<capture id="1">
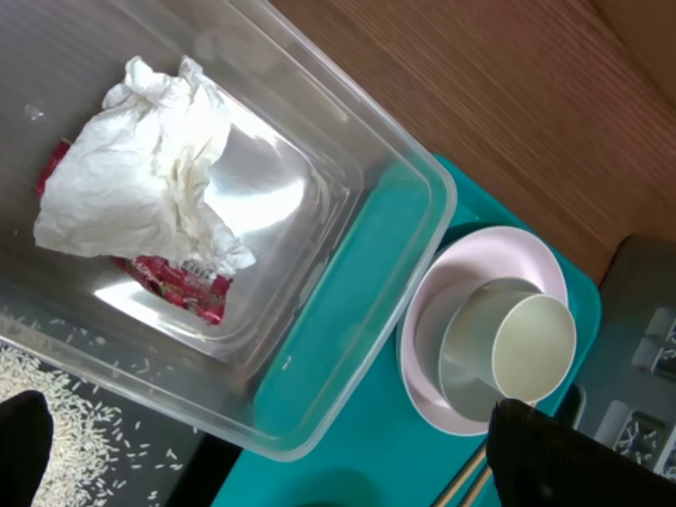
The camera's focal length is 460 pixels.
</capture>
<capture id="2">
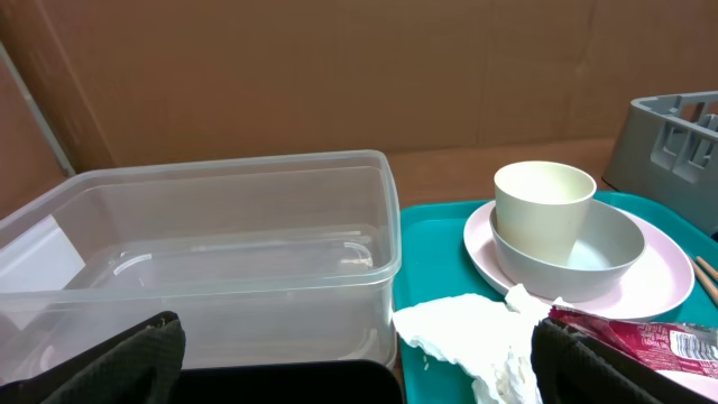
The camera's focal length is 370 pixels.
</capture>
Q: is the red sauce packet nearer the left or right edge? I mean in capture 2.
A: right
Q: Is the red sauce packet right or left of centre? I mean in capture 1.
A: left
